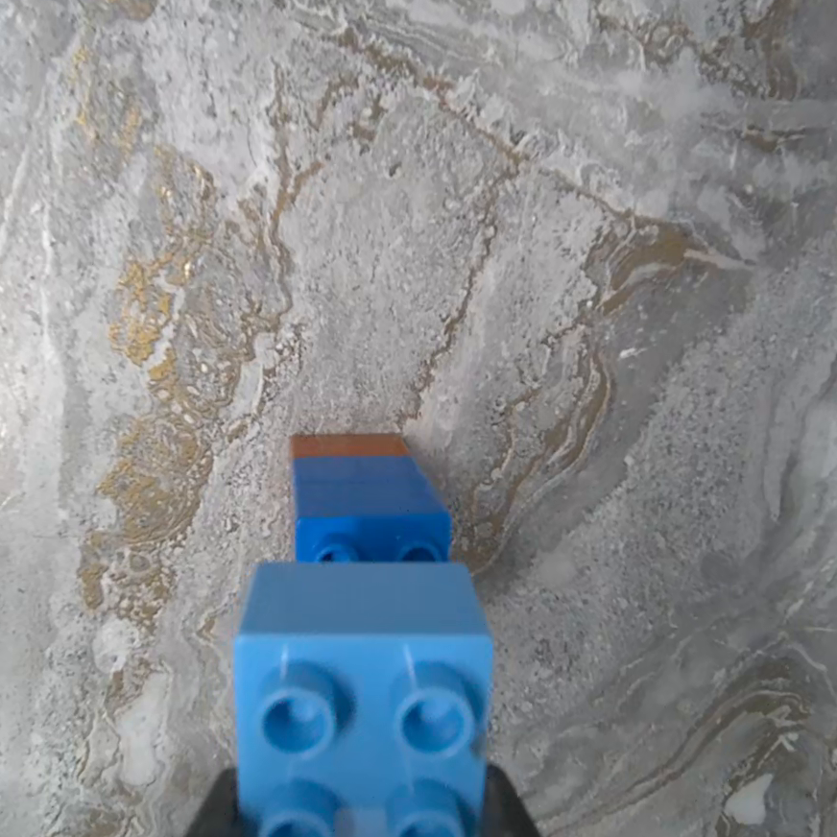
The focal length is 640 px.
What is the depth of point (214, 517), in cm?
18.4
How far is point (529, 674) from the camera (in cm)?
21.3
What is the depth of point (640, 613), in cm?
21.3
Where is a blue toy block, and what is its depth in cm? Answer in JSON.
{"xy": [366, 641], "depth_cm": 7.9}
